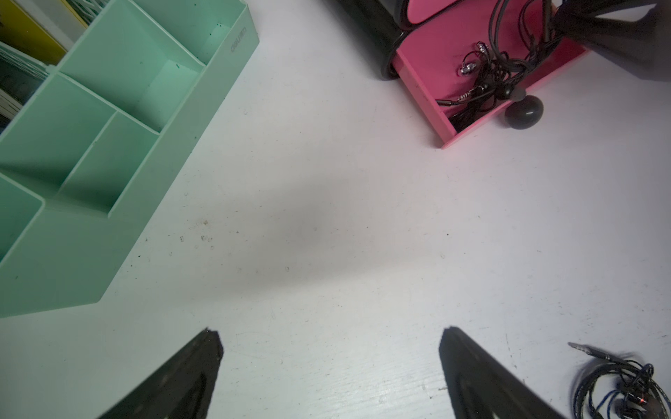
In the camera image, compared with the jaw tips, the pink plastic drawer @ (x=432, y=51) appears higher.
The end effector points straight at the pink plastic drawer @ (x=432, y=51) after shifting 11.7 centimetres to the right and 11.6 centimetres up.
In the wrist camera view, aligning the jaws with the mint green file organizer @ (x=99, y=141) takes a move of 19.4 centimetres to the left and 4.5 centimetres up.
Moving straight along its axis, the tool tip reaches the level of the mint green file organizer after 13.5 centimetres.
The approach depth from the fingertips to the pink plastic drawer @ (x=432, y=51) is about 25.6 centimetres.
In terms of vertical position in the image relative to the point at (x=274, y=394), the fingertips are further up.
